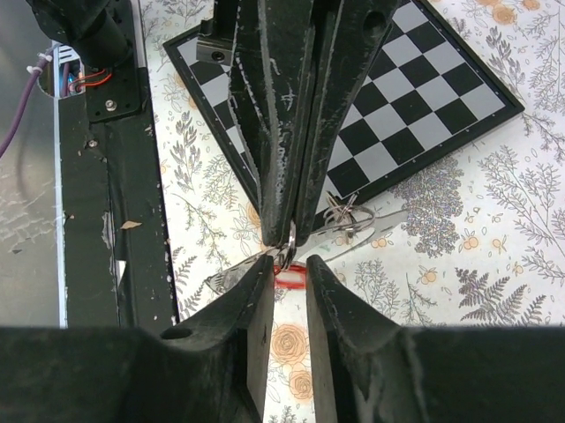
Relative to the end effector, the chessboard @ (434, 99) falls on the right.
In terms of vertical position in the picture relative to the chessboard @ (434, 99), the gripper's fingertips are further down.
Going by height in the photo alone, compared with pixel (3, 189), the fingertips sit lower.
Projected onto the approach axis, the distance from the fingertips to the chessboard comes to 30.0 cm.
